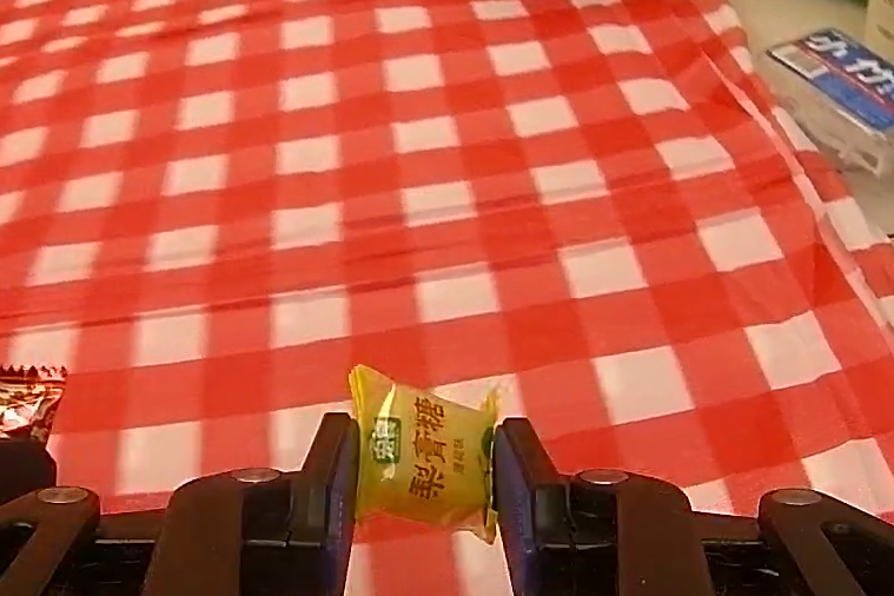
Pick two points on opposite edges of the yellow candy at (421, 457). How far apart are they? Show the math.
Real size ≈ 2.2 cm
Opposite edges: (409, 519), (434, 393)
Apparent size = √((434 − 409)² + (519 − 393)²) = 128 px
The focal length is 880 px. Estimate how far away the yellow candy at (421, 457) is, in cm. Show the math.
Depth = focal length × real size / apparent size = 880 × 2.2 / 128 = 15.1 cm
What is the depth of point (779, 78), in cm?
38.0
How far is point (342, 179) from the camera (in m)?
0.40
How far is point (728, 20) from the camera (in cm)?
45.3
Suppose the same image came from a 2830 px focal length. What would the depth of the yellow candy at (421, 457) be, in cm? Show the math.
Depth = focal length × real size / apparent size = 2830 × 2.2 / 128 = 48.6 cm
